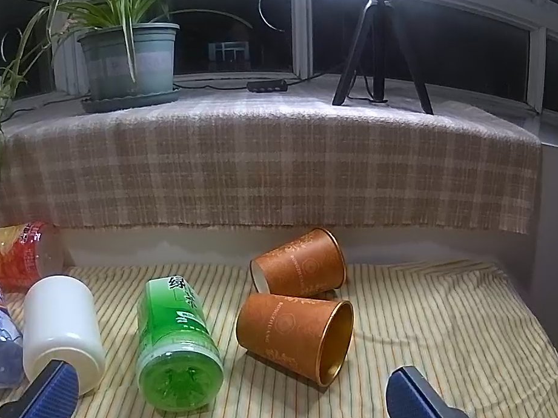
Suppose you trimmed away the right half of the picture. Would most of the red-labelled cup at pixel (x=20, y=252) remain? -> yes
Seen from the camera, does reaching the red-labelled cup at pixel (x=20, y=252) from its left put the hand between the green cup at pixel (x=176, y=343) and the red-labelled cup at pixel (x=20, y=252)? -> no
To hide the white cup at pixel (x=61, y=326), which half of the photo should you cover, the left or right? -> left
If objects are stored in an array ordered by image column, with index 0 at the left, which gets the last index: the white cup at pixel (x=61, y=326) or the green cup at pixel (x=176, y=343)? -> the green cup
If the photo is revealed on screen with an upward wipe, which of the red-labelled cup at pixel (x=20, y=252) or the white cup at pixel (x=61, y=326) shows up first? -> the white cup
